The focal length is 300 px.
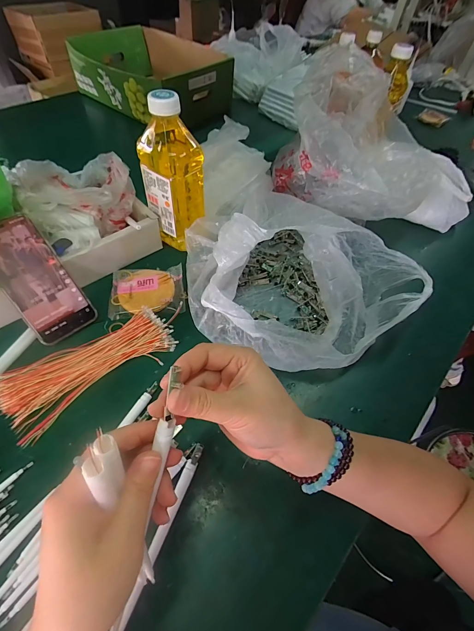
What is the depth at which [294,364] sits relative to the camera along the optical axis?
39.1cm

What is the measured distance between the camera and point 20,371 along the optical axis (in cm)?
37.1

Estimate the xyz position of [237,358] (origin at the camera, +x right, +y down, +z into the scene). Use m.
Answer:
(0.001, 0.031, 0.218)

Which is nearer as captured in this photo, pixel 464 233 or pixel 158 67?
pixel 464 233

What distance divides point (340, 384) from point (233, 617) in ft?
0.86

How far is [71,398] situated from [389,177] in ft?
1.95

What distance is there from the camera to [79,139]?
1.02 m

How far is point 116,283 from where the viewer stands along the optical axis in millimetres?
470

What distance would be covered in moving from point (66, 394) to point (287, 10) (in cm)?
276.2

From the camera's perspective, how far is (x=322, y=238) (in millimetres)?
478

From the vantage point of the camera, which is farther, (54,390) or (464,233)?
(464,233)

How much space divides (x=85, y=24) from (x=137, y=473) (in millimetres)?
2750

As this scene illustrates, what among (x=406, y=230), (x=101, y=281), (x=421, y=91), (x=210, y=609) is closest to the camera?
(x=210, y=609)

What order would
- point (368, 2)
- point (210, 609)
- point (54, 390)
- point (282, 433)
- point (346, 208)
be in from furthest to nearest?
point (368, 2) → point (346, 208) → point (54, 390) → point (210, 609) → point (282, 433)

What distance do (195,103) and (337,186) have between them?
0.55 metres

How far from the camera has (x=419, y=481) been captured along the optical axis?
0.26 meters

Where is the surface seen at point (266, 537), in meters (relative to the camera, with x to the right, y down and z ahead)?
(0.029, 0.220, 0.296)

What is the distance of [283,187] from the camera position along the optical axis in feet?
1.97

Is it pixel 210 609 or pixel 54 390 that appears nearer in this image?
pixel 210 609

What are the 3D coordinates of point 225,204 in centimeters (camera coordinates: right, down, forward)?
(-2.1, -20.8, 56.0)

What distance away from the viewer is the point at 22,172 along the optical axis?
17.00 inches

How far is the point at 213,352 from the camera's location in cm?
21.4

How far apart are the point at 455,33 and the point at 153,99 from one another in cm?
141.4
